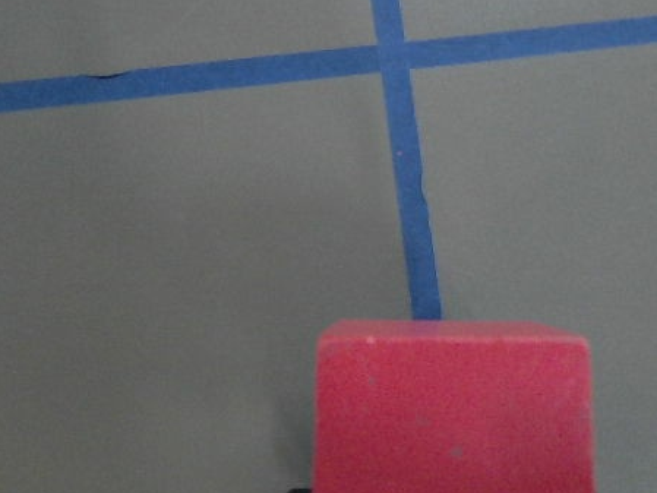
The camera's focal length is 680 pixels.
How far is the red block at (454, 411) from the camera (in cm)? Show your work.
Physical span ≈ 5.7 cm
Opposite edges: (316, 411), (590, 411)
Span in pixels = 590 − 316 = 274 px
Depth = focal length × physical span ÷ span in pixels = 680 × 5.7 ÷ 274 = 14.1 cm
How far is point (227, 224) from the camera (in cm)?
23.4
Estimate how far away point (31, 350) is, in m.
0.222
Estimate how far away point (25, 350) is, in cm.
22.2
